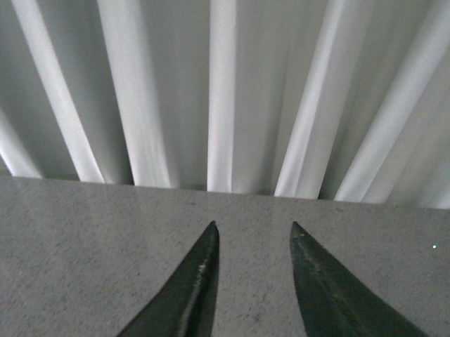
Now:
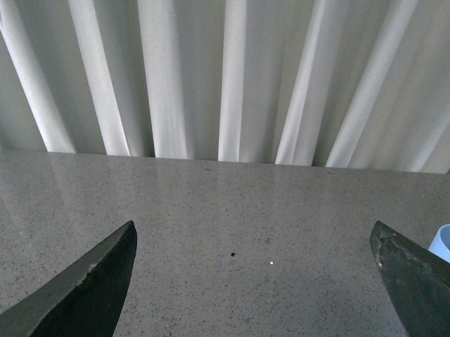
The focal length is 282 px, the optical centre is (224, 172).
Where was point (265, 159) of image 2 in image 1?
[263, 189]
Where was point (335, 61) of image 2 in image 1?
[351, 80]
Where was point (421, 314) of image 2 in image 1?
on the gripper
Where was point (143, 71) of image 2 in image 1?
[114, 88]
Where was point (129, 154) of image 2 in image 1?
[103, 181]
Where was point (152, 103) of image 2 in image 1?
[126, 126]
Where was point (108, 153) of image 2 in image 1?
[81, 180]
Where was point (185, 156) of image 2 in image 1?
[169, 186]
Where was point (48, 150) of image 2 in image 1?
[12, 174]
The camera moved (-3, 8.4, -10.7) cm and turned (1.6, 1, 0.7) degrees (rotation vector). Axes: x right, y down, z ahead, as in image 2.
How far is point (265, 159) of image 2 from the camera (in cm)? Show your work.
Match in image 1: (263, 189)
Lens distortion: small
With the camera's turn undone = (263, 189) rotated by (-1.6, -1, -0.7) degrees = (258, 196)
Disparity in y = 196 - 159 = 37 px
Pixels from centre = 196 - 172 = 24 px
Depth = (focal length * move down - pixels from centre * move ahead) / disparity = (282 * 8.4 - 24 * (-10.7)) / 37 = (2368.8 - (-256.8)) / 37 = 2625.6 / 37 = 71.0 cm
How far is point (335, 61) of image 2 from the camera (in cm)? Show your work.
Match in image 1: (351, 80)
Lens distortion: small
With the camera's turn undone = (351, 80) rotated by (-1.6, -1, -0.7) degrees = (343, 88)
Disparity in y = 88 - 61 = 27 px
Pixels from centre = 88 - 172 = -84 px
Depth = (focal length * move down - pixels from centre * move ahead) / disparity = (282 * 8.4 - (-84) * (-10.7)) / 27 = (2368.8 - 898.8) / 27 = 1470 / 27 = 54.4 cm
